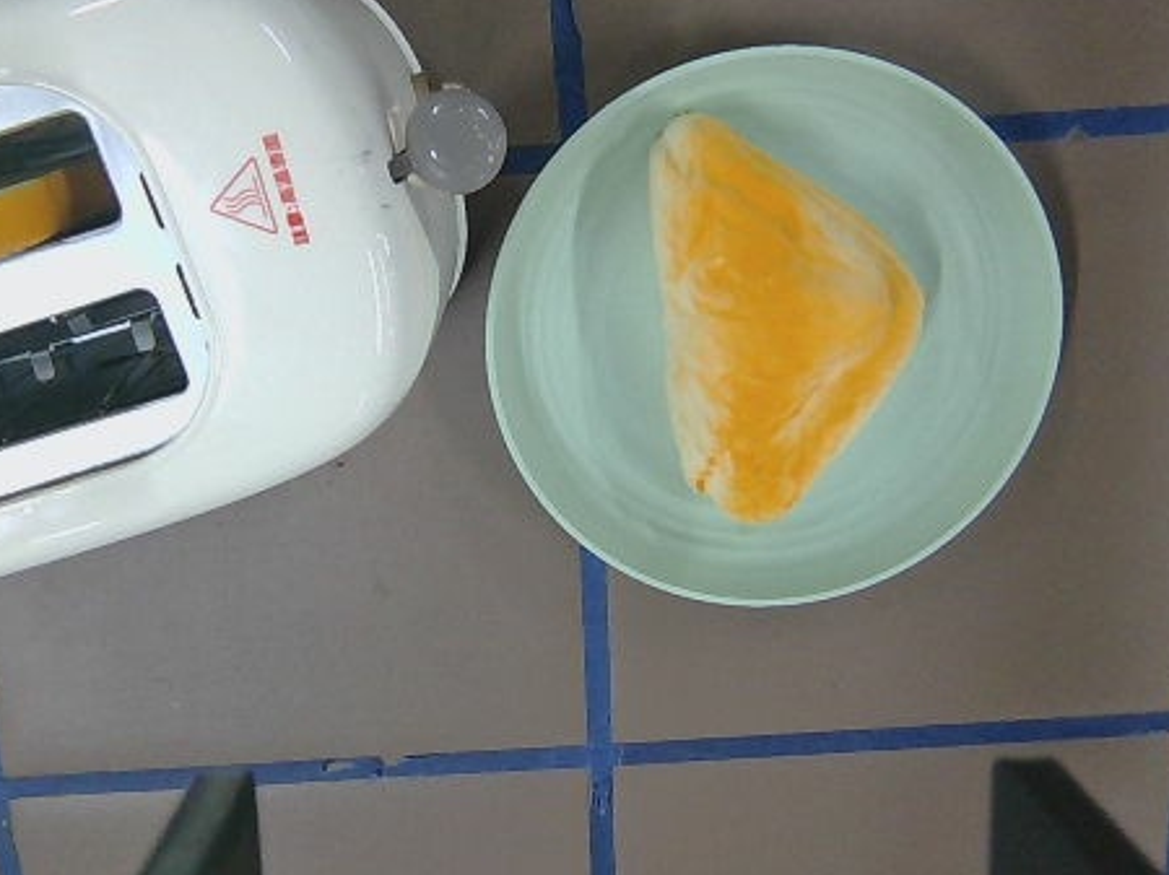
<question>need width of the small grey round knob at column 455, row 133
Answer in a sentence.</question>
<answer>It's about 2.3 centimeters across.</answer>
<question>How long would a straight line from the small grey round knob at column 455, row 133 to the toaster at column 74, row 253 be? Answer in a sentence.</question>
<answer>I'd say 9.0 centimeters.</answer>
